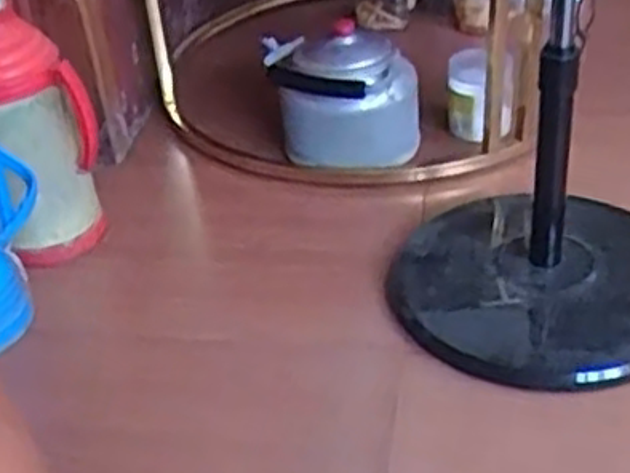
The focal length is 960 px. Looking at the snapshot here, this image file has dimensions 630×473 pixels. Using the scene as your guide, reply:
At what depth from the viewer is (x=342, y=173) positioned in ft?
4.69

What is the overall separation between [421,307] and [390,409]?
0.696ft

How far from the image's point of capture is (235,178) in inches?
57.02

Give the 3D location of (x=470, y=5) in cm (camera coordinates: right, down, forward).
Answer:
(29.1, -43.2, 180.9)

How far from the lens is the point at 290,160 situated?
1.45 meters

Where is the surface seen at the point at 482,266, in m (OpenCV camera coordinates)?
(0.211, 0.037, 1.222)

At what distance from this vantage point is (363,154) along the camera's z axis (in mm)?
1401

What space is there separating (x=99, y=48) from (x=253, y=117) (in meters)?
0.29

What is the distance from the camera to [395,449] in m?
1.00

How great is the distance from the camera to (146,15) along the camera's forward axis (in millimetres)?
1516

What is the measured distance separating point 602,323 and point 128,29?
0.82m

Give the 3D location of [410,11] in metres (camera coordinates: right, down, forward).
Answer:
(0.170, -0.402, 1.727)

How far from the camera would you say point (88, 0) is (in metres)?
1.34

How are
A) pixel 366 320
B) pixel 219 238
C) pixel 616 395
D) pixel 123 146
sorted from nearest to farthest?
1. pixel 616 395
2. pixel 366 320
3. pixel 219 238
4. pixel 123 146

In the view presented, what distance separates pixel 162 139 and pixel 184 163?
0.234ft

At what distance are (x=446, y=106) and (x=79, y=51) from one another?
0.56m

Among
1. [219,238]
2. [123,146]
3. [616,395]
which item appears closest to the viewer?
[616,395]

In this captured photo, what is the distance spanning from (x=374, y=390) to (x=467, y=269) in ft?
0.76

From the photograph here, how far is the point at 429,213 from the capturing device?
135.2 cm

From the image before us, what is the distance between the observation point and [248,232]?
4.479ft

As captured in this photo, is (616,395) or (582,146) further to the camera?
(582,146)

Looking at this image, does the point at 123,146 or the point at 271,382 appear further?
the point at 123,146
